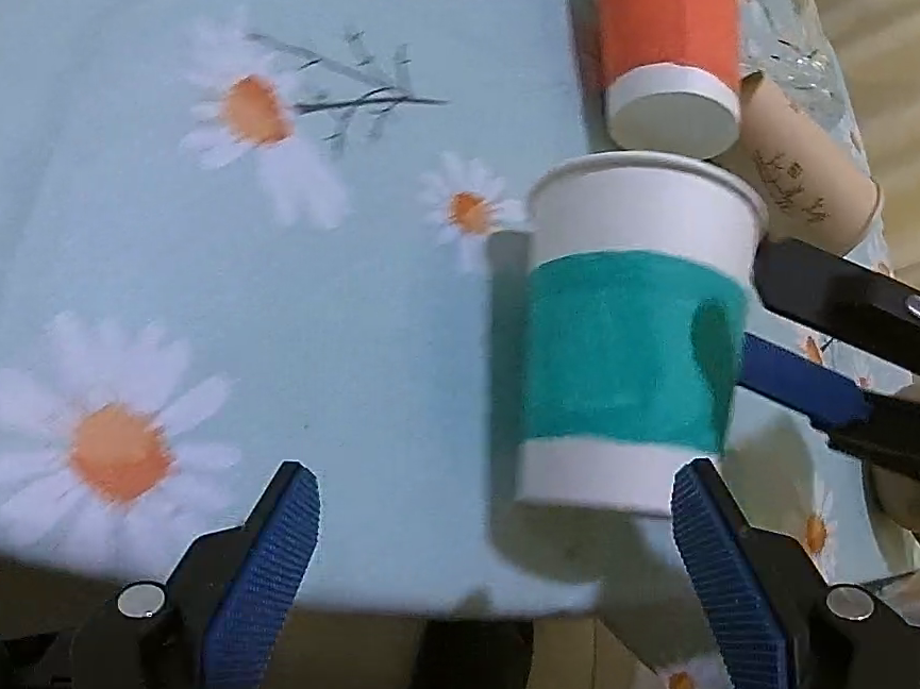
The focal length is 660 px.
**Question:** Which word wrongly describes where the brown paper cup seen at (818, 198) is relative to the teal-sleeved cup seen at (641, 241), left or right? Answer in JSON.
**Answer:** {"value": "left"}

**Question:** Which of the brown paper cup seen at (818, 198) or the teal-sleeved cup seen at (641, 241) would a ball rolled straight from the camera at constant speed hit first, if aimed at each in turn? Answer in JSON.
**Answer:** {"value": "the teal-sleeved cup"}

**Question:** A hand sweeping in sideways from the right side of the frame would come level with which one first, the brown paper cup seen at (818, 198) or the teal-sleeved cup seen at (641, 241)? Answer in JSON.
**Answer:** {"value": "the brown paper cup"}

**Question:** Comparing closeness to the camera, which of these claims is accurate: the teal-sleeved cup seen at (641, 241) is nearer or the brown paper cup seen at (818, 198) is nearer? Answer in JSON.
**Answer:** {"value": "the teal-sleeved cup is nearer"}

